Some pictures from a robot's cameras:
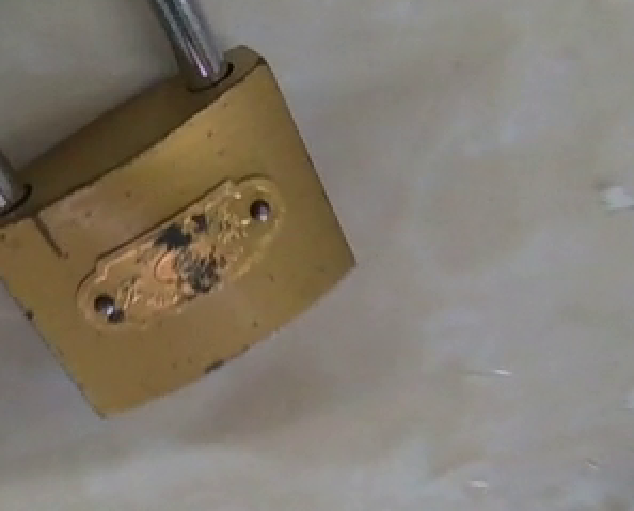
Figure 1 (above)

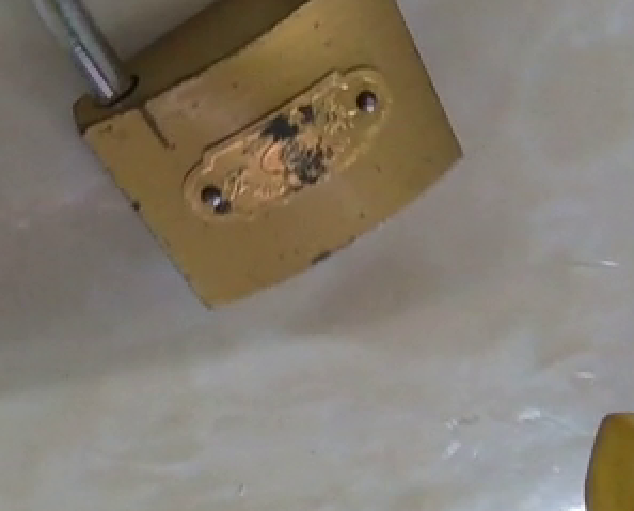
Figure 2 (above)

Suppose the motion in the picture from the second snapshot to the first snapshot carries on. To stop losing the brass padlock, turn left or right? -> left
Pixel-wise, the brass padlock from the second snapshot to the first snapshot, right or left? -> left
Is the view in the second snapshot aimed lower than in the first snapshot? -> yes
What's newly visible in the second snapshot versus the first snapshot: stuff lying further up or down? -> down
